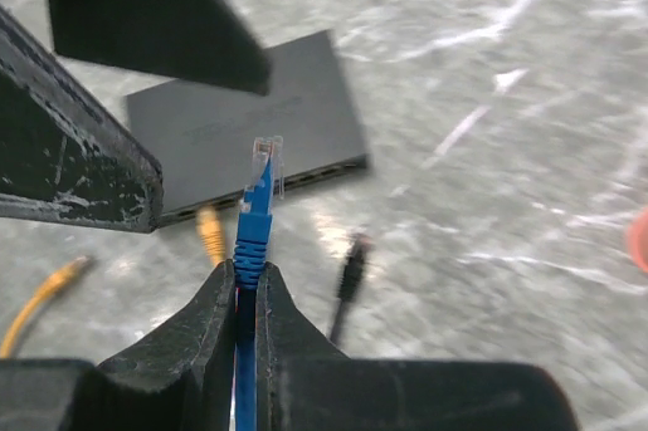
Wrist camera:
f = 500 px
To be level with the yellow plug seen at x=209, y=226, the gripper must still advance 4.9 inches.
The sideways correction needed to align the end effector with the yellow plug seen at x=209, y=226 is 1.3 inches left.
